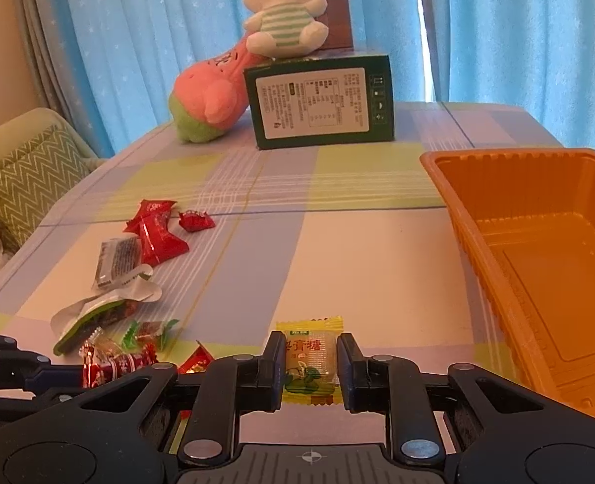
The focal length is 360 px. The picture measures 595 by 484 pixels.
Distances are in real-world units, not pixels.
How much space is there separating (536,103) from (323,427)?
761mm

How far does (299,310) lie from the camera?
27.5cm

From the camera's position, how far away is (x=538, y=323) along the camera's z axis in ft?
0.727

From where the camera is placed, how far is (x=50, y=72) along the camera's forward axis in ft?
3.816

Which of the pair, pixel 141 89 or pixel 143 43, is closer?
pixel 143 43

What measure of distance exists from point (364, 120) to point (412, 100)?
0.278 m

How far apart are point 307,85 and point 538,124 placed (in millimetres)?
406

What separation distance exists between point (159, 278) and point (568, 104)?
80.9cm

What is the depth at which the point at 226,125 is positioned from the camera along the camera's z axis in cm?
59.7

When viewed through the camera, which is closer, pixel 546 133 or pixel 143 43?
pixel 546 133

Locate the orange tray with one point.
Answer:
(574, 267)

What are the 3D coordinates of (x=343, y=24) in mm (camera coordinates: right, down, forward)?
(71, -351, 524)

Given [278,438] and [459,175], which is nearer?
[278,438]

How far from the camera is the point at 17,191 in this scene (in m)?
0.929

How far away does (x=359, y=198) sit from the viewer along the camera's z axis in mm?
389

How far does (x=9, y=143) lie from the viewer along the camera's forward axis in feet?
3.183

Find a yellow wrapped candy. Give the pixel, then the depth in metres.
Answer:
(310,359), 0.131 metres

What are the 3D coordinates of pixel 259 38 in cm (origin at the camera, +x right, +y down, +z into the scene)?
(-5.4, -28.0, 45.7)

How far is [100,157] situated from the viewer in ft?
4.520
